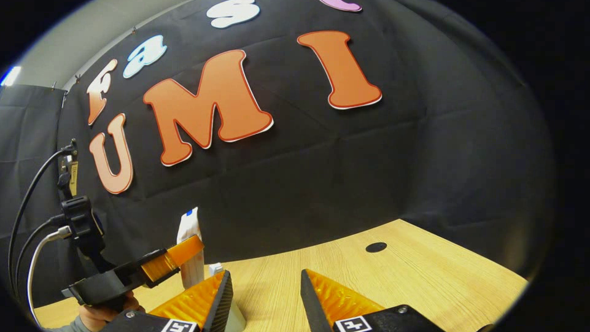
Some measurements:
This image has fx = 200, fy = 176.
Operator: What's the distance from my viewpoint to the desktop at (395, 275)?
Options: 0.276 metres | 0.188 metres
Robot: 0.276 metres
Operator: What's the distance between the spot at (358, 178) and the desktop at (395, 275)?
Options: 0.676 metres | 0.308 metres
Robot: 0.308 metres
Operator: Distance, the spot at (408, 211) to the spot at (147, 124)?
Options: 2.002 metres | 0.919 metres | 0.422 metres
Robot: 0.919 metres
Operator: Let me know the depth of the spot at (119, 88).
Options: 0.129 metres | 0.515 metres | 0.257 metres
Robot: 0.515 metres
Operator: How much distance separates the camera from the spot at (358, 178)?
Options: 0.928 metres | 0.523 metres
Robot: 0.523 metres
